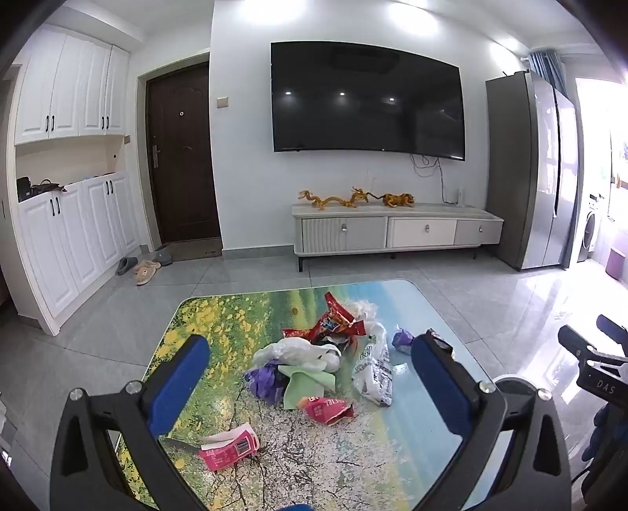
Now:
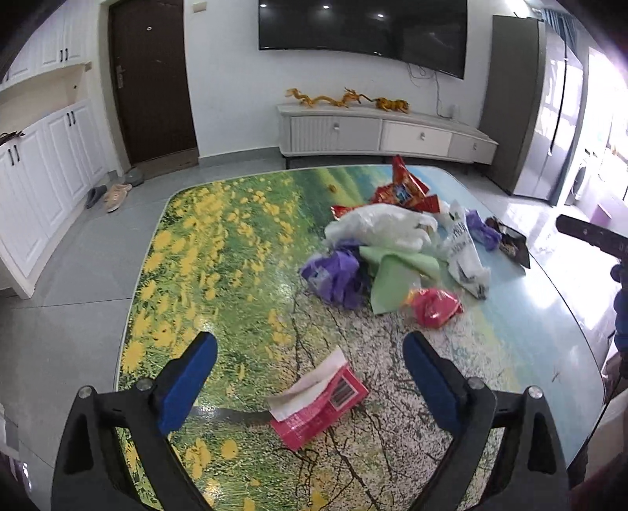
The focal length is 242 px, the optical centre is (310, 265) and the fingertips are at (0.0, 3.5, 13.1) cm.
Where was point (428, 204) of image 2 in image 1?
[356, 328]
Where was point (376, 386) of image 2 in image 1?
[271, 452]
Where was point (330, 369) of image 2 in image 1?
[240, 431]
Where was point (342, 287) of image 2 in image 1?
[262, 390]
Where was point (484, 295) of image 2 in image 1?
[386, 403]
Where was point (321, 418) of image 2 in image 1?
[229, 457]
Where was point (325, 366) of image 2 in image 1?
[238, 430]
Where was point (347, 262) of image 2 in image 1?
[263, 375]
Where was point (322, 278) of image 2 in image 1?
[251, 382]
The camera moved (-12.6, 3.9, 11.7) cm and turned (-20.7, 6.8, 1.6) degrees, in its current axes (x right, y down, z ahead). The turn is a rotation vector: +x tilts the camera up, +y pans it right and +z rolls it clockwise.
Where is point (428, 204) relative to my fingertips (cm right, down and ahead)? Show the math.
Match in image 1: (356, 328)
Lens distortion: too large to triangulate
Depth ~ 28.1 cm
Right of the camera ~ 15.4 cm
Down from the camera ~ -7.9 cm
From the fingertips = (right, down, depth) - fingertips = (15.4, -7.9, 28.1) - (0.0, 3.5, 13.1) = (15.4, -11.4, 15.0) cm
Between the fingers? no
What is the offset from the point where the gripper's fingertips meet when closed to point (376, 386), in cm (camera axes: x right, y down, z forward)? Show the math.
Match in image 1: (271, 452)
Lens distortion: too large to triangulate
Depth ~ 16.9 cm
Right of the camera ~ 5.2 cm
Down from the camera ~ 9.7 cm
From the fingertips = (right, down, depth) - fingertips = (5.2, 9.7, 16.9) - (0.0, 3.5, 13.1) = (5.2, 6.2, 3.8) cm
Between the fingers? no
